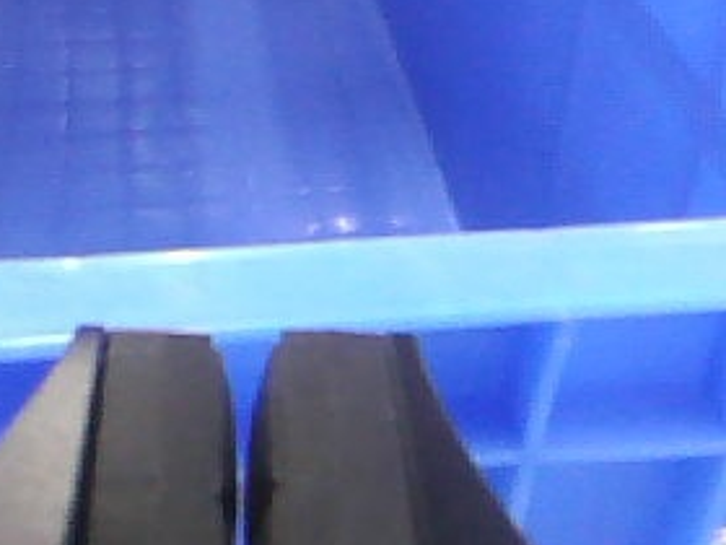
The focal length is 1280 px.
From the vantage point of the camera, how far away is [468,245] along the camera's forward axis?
0.471ft

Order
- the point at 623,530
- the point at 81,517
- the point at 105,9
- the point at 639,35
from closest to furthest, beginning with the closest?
the point at 81,517, the point at 623,530, the point at 639,35, the point at 105,9

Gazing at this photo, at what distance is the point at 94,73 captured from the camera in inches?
18.59

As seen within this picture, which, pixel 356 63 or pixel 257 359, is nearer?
pixel 257 359

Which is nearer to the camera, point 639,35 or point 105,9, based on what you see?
point 639,35

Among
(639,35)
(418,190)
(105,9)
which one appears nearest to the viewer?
(639,35)

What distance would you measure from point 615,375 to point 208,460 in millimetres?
72

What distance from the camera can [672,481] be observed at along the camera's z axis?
173mm

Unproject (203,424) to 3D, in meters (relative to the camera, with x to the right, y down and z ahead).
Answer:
(-0.012, 0.012, 0.101)

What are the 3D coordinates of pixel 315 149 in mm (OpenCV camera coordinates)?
(-16, -41, 432)

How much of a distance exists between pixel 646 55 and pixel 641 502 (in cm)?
10.4

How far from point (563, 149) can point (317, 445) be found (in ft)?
0.698

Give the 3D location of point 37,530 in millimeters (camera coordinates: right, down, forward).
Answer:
(-21, 17, 83)

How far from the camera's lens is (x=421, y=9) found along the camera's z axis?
399mm

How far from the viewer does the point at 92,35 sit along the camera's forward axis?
19.32 inches

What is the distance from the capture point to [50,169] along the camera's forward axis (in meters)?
0.431

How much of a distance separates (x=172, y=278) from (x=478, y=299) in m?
0.032

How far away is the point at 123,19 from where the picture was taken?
0.499 meters

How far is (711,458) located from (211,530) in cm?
10.1

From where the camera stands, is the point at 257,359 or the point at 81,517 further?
the point at 257,359

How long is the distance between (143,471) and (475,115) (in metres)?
0.275

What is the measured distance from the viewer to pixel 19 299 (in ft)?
0.421

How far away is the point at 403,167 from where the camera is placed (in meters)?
0.417
